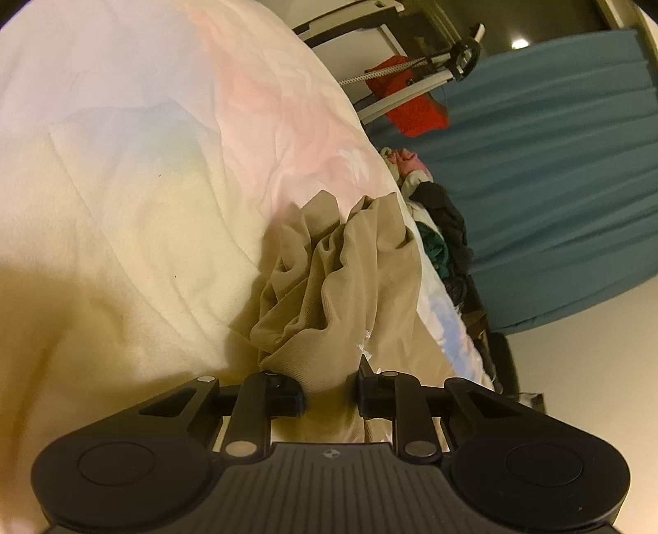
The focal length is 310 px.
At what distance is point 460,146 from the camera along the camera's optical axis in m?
1.319

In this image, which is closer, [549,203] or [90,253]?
[90,253]

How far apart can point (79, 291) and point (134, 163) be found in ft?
0.234

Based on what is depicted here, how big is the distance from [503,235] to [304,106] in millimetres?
1573

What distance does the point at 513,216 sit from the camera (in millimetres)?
1454

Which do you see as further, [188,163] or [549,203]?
[549,203]

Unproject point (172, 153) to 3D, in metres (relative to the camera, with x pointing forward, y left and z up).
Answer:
(0.142, 0.089, 0.074)

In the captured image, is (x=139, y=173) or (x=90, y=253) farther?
(x=139, y=173)

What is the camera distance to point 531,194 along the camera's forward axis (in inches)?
53.21

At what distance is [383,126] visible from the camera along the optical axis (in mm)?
1327

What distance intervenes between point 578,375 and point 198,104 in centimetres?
207.8

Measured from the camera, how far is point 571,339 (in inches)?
61.83

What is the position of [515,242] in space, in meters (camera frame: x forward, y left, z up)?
(1.537, -1.043, 0.255)

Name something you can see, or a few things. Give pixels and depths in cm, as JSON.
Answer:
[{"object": "teal curtain", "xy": [555, 185], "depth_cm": 128.2}, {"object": "pale pastel bedspread", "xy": [136, 173], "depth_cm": 11.9}]

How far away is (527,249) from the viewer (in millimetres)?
1516

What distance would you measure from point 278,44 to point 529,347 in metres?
2.161

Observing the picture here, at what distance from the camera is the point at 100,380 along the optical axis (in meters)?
0.083

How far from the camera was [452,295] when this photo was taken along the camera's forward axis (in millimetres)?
1279
